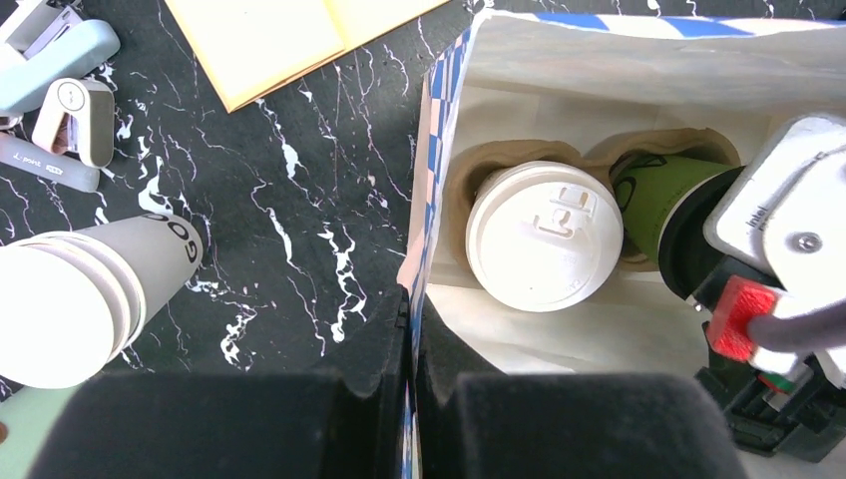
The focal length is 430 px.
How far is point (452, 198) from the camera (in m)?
0.32
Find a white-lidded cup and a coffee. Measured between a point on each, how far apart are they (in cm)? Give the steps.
White-lidded cup: at (544, 235), depth ≈ 24.4 cm
Coffee: at (658, 200), depth ≈ 26.2 cm
Offset in the image plane ≈ 7.9 cm
Depth offset = 26.2 - 24.4 = 1.8 cm
Total distance = √(offset in the image plane² + depth offset²) = √(7.9² + 1.8²) = 8.1 cm
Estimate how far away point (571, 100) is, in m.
0.31
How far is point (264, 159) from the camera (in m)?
0.35
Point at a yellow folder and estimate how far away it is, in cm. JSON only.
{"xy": [289, 30], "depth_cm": 31.7}
